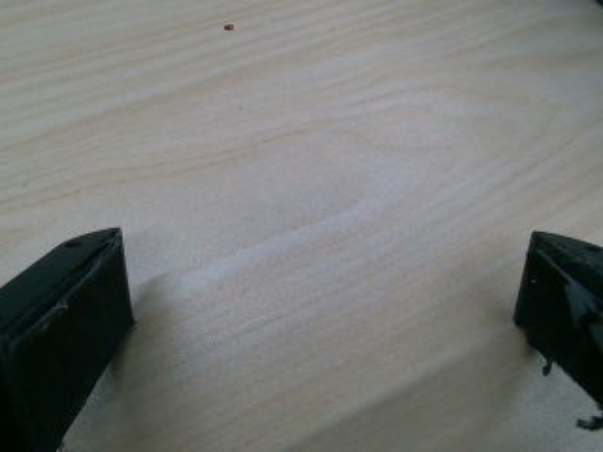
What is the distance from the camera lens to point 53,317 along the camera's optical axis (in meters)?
0.062

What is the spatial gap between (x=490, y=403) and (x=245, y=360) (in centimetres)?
5.6

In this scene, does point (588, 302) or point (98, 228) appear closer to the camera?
point (588, 302)

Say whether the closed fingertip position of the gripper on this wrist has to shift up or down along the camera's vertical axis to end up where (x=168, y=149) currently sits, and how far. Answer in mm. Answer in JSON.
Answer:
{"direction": "up", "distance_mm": 30}

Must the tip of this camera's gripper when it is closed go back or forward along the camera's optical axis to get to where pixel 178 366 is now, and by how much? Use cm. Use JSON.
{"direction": "back", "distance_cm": 1.9}

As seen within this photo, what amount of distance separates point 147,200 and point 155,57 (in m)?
0.058

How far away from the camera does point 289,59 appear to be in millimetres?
141

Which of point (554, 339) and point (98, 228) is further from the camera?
point (98, 228)

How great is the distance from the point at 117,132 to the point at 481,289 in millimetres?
114

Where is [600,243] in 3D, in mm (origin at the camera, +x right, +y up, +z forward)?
(81, -5, 113)

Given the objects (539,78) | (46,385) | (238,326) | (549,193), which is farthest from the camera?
(539,78)

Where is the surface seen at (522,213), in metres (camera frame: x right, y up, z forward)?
(0.062, 0.003, 0.117)

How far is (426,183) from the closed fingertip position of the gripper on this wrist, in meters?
0.036

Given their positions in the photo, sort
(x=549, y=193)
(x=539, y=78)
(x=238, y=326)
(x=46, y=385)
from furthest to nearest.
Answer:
(x=539, y=78)
(x=549, y=193)
(x=238, y=326)
(x=46, y=385)

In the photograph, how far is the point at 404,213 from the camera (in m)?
0.115

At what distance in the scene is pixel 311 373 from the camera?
9.4 centimetres

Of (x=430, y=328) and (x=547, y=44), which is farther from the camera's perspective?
(x=547, y=44)

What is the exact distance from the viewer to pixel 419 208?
116mm

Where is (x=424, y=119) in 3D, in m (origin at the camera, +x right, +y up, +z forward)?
(0.039, 0.034, 0.131)

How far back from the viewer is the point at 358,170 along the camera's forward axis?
0.121 meters

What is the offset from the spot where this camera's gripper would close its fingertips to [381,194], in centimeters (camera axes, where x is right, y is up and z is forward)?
(1.7, 1.5, 0.5)

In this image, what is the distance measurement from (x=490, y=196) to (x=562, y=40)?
0.259 feet

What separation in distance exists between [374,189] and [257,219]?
3.5 cm

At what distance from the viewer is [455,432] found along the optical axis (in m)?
0.090

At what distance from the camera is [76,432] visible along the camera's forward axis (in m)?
0.086

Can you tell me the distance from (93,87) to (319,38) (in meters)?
0.080

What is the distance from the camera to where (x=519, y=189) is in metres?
0.120
